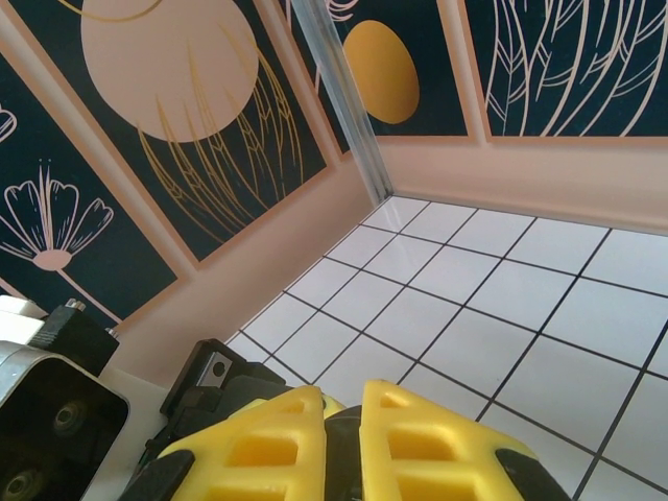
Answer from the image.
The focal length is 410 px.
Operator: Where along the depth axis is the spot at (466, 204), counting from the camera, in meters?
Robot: 0.727 meters
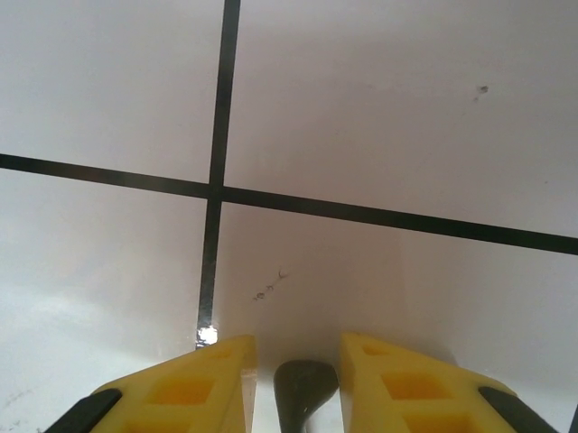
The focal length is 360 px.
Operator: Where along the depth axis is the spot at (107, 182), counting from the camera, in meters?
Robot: 0.096 meters
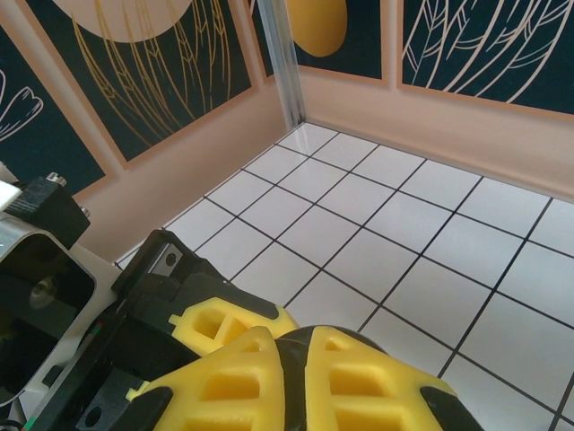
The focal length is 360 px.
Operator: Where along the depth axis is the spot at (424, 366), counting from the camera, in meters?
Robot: 0.393 meters
